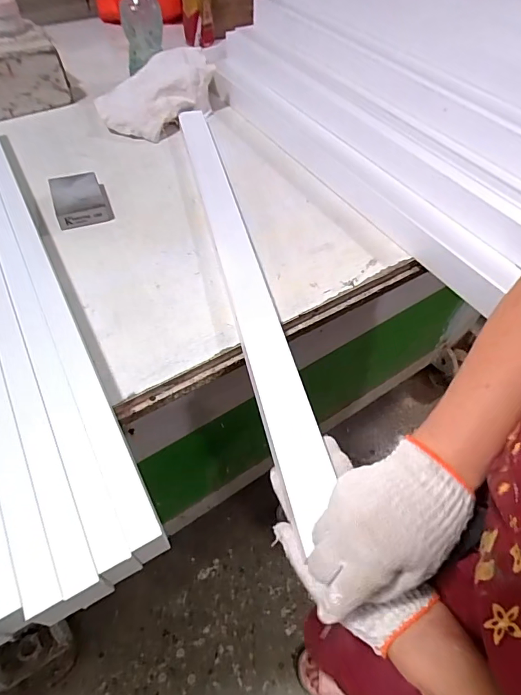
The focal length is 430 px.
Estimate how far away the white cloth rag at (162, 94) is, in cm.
84.7
